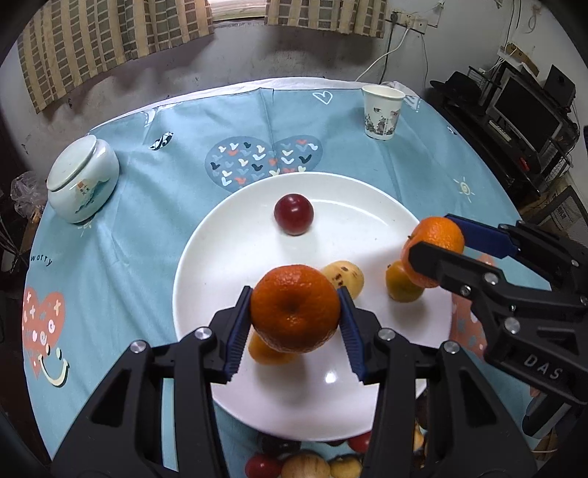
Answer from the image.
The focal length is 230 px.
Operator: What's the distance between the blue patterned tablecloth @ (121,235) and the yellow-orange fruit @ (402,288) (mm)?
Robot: 315
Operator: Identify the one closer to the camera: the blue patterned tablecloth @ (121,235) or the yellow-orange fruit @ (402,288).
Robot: yellow-orange fruit
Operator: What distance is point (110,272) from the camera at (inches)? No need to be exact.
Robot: 8
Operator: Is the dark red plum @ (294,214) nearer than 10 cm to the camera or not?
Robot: nope
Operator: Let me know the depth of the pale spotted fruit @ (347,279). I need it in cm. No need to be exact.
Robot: 17
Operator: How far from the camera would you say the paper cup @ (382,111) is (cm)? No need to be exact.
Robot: 29
